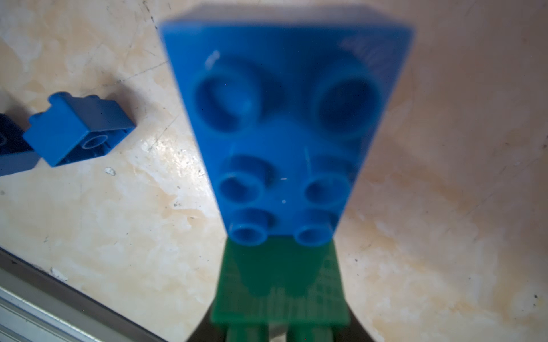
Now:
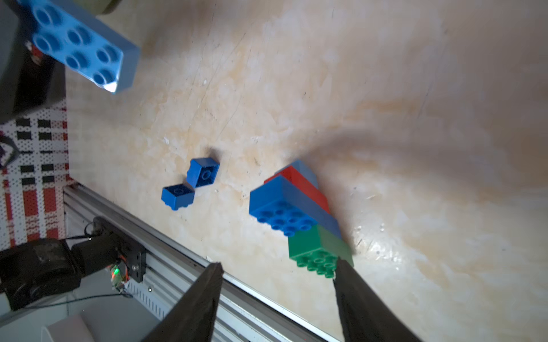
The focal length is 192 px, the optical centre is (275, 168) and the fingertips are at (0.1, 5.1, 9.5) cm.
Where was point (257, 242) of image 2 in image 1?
[180, 278]
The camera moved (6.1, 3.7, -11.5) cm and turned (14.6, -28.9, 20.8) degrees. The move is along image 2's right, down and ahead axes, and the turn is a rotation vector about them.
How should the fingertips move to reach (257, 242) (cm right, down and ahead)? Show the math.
Same point in image 1: (180, 278)
Lens distortion: small
Without the rotation = (180, 278) rotated by (-14.6, 28.9, -20.8) degrees = (334, 359)
Disparity in y = 359 - 242 = 117 px
Pixels from centre = 359 - 168 = 191 px
Depth = (focal length * move down - pixels from centre * move ahead) / disparity = (192 * 3.7 - 191 * (-11.5)) / 117 = (710.4 - (-2196.5)) / 117 = 2906.9 / 117 = 24.8 cm
Right of the camera: about -2.4 cm
Down from the camera: about 9.0 cm
From the fingertips = (right, down, depth) - fingertips = (-2.4, 9.0, 24.8) - (0.1, 5.1, 9.5) = (-2.5, 3.9, 15.3) cm
Between the fingers? no
